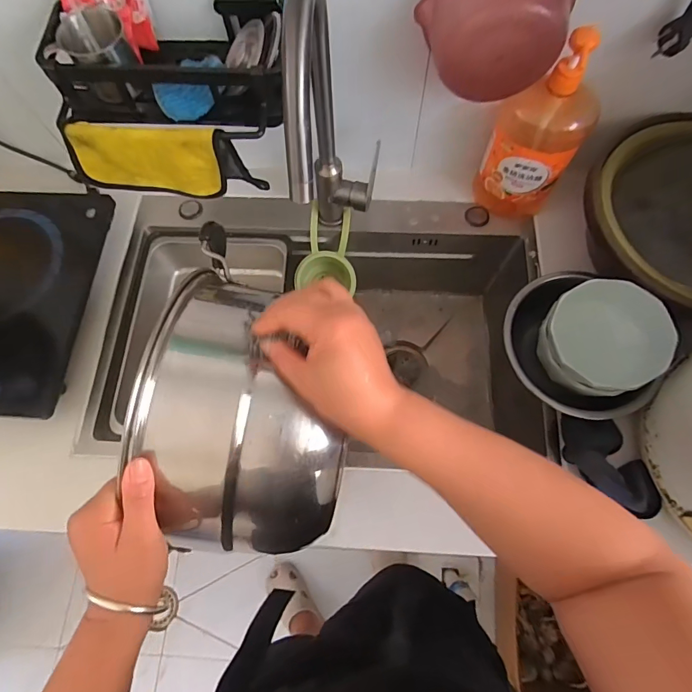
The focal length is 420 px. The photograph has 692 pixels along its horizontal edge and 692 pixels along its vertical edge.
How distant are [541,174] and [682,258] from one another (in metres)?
0.251

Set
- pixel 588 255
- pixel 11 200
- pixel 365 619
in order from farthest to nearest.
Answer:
pixel 11 200
pixel 588 255
pixel 365 619

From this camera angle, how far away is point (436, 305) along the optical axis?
862mm

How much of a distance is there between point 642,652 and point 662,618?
2.4 centimetres

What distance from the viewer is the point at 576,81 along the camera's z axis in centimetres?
49.4

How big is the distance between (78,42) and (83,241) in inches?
10.88

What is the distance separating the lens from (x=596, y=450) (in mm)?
532

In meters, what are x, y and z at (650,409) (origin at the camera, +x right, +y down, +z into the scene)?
(0.387, 0.081, 0.535)

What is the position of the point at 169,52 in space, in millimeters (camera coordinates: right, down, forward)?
(-231, -383, 549)

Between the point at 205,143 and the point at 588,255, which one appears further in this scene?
the point at 588,255

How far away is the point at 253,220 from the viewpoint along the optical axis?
28.63 inches

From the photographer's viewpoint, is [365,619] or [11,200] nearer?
[365,619]

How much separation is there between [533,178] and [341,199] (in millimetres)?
281

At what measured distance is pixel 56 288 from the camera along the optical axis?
24.15 inches

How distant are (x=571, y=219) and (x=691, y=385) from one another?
296mm

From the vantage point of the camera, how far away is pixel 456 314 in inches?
33.59

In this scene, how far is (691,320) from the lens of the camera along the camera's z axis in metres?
0.518

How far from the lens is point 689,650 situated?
0.207 metres

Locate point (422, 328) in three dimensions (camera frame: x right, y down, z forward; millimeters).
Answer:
(156, -36, 852)

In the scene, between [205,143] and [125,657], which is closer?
[125,657]

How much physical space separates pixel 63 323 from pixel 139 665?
44.66 inches

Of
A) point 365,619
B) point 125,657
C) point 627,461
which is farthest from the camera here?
point 627,461

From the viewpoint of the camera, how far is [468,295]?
88.7 centimetres
